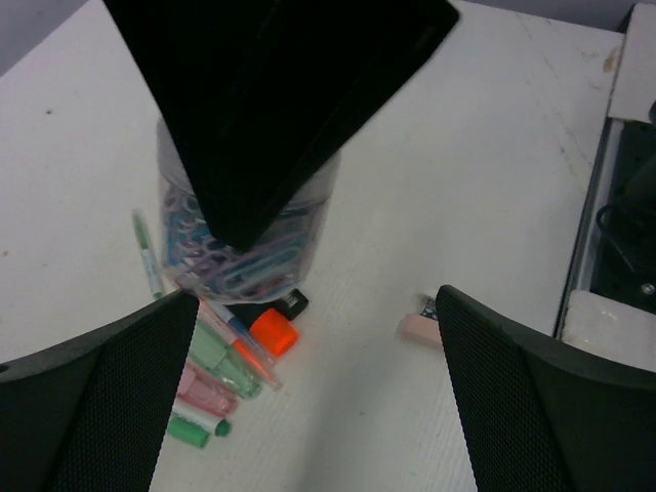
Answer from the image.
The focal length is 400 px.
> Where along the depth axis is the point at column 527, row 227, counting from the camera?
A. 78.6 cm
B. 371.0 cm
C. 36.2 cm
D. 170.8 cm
C
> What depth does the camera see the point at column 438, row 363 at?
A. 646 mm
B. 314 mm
B
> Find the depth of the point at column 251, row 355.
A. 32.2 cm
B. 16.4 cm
A
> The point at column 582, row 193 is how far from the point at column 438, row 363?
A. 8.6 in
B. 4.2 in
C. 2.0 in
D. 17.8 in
A
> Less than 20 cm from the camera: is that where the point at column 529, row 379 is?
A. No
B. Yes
B
